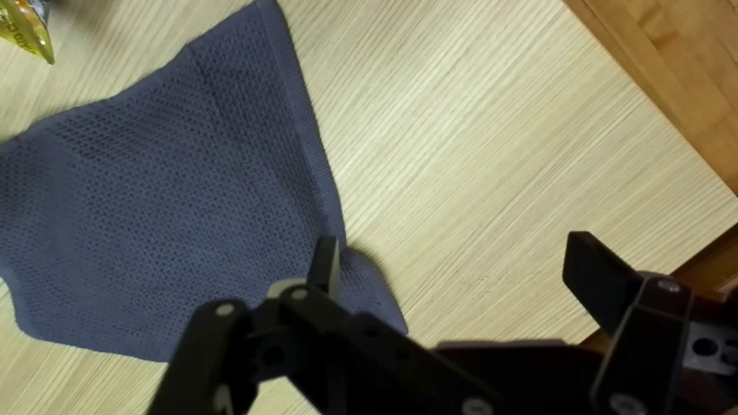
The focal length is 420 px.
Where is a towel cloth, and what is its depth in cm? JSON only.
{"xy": [170, 205], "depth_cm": 33.8}
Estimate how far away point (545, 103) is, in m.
0.349
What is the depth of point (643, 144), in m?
0.369
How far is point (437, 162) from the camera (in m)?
0.367
